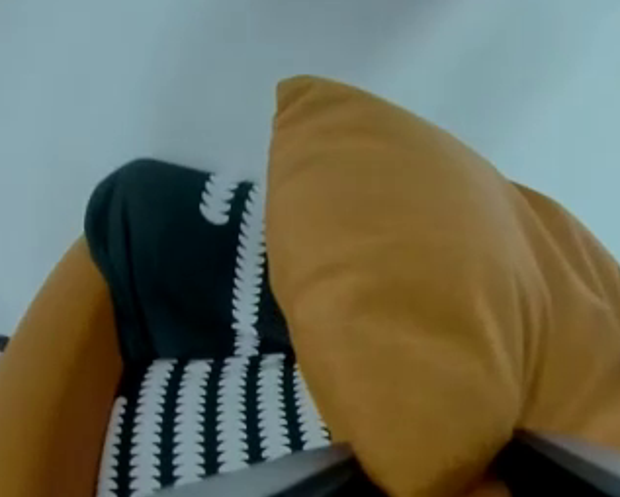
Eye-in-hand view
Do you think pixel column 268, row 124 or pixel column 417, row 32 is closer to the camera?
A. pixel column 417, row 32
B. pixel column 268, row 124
A.
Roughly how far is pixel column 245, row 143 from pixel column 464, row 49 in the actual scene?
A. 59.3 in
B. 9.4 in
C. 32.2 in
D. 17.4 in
D.
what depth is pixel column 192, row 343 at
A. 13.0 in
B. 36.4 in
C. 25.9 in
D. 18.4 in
C.
